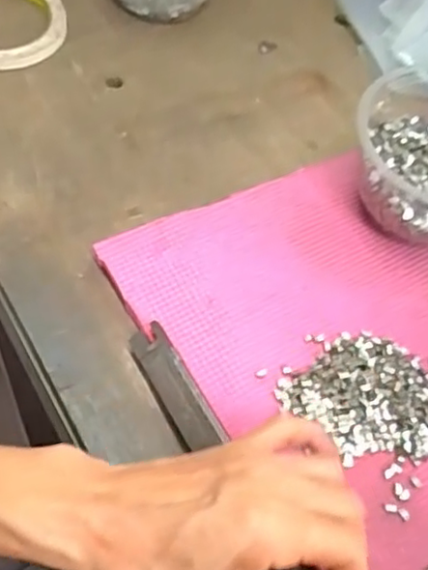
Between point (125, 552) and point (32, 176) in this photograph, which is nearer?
point (125, 552)

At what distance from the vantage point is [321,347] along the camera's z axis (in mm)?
375

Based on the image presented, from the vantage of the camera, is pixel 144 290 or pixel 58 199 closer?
pixel 144 290

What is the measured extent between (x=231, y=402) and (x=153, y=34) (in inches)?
12.24

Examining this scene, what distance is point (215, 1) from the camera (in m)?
0.548

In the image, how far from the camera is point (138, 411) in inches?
13.91

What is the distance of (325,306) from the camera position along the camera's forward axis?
0.392 m

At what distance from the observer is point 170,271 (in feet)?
1.288

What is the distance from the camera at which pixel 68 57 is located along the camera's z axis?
49.5cm

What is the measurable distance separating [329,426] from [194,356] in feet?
0.275

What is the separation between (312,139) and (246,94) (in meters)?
0.060

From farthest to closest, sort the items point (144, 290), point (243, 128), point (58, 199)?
point (243, 128), point (58, 199), point (144, 290)

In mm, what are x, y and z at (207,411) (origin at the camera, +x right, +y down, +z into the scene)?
(-3, 66, 334)

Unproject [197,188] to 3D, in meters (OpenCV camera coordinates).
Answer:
(-0.011, -0.063, 0.451)

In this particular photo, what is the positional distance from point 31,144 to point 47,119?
0.077ft

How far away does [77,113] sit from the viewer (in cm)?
47.3

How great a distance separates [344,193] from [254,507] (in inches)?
10.12

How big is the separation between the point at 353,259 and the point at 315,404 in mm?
108

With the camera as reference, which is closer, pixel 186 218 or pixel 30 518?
pixel 30 518

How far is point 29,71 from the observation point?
1.597 ft

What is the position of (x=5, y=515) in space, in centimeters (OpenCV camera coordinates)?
(-8.3, 9.1, 24.7)

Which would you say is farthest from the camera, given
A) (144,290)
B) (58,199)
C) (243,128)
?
(243,128)

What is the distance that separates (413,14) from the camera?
0.565 meters
